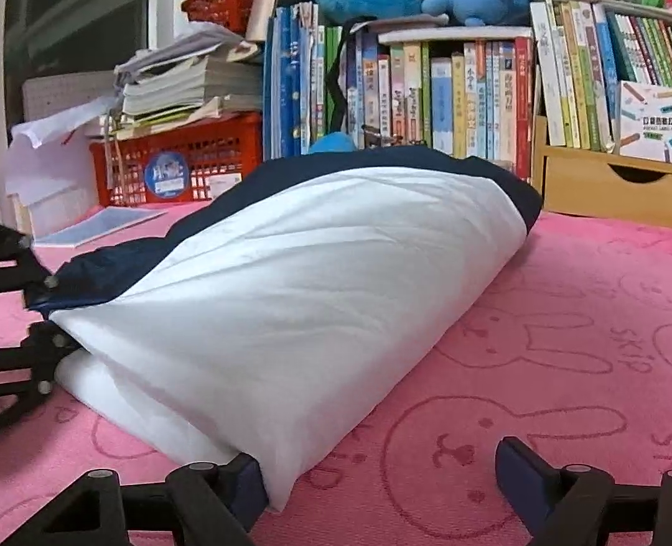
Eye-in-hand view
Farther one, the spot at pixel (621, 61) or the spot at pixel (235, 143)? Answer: spot at pixel (235, 143)
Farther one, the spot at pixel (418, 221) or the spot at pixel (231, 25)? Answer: spot at pixel (231, 25)
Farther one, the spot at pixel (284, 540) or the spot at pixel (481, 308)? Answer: spot at pixel (481, 308)
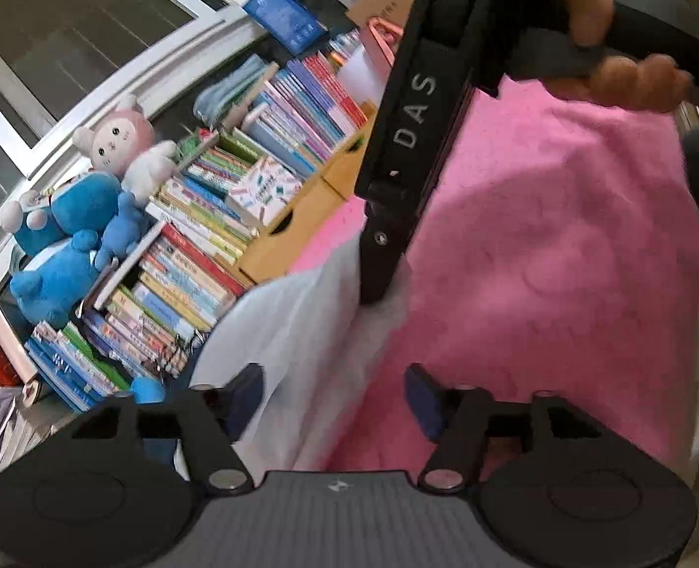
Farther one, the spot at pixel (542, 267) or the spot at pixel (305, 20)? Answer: spot at pixel (305, 20)
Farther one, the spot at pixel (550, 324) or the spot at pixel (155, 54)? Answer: spot at pixel (155, 54)
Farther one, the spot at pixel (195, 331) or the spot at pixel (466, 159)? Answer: spot at pixel (195, 331)
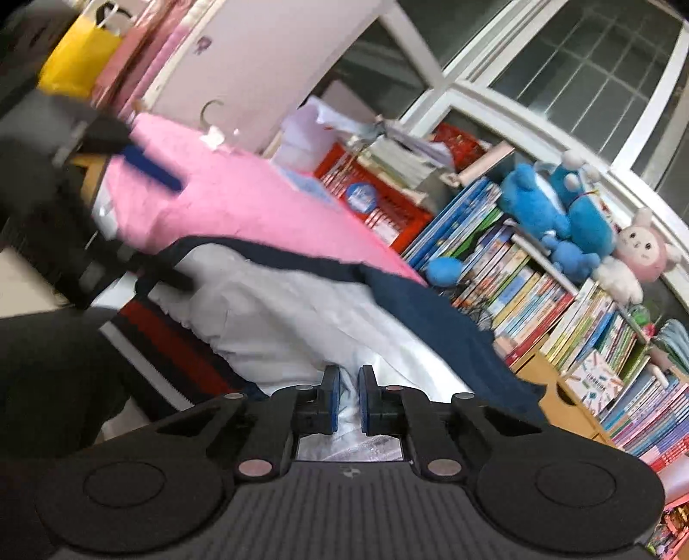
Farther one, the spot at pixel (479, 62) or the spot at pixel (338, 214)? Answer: spot at pixel (479, 62)
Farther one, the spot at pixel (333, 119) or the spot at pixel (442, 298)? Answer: spot at pixel (333, 119)
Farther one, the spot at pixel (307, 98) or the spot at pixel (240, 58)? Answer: spot at pixel (307, 98)
